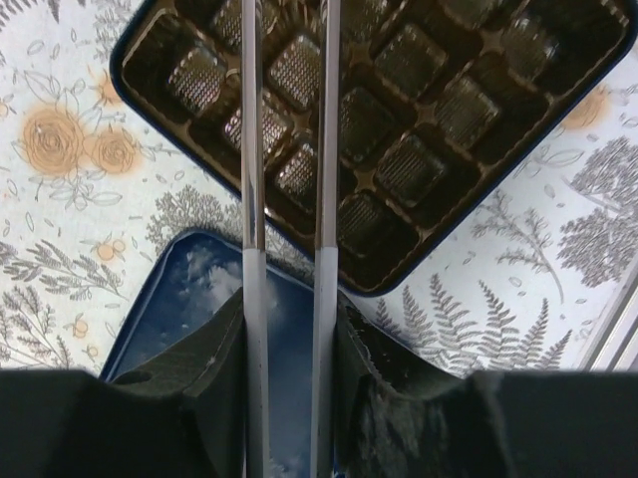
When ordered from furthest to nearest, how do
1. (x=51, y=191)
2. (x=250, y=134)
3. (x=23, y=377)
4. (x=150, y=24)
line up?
1. (x=51, y=191)
2. (x=150, y=24)
3. (x=250, y=134)
4. (x=23, y=377)

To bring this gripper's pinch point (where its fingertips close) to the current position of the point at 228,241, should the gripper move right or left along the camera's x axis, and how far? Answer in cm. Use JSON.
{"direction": "left", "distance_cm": 4.8}

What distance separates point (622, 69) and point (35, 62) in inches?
13.61

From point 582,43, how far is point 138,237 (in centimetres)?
27.8

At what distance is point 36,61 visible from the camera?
0.26 meters

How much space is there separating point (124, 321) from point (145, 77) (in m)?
0.16

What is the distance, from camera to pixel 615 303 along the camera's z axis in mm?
282

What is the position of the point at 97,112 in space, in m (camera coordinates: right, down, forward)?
(-0.139, -0.080, 0.261)

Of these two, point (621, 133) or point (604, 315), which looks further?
point (604, 315)

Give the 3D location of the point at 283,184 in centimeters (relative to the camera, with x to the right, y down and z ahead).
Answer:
(-2.2, -3.3, 26.5)

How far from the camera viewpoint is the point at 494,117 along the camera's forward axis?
254 mm

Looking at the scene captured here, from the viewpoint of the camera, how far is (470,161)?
223 mm

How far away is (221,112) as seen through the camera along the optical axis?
237 mm

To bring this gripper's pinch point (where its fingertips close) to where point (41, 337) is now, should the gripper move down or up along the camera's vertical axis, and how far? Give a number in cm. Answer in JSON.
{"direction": "down", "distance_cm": 5.1}

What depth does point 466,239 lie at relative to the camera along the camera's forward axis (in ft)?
0.90

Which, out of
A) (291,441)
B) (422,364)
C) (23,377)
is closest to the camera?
(23,377)

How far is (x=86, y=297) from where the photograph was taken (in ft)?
0.95

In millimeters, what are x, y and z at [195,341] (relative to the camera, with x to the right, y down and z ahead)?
(-27, 23, 94)

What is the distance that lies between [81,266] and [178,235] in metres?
0.08

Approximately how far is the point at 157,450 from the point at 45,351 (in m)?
0.31

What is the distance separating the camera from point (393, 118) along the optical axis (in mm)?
250

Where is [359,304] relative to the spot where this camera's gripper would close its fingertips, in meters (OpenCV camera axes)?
(0.036, 0.023, 0.136)

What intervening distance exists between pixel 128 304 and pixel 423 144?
0.22 metres

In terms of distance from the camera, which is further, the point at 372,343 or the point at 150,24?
the point at 150,24

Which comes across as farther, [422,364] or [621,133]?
[621,133]

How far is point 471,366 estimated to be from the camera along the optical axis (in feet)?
0.96

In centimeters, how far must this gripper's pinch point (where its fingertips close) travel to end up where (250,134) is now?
6.0
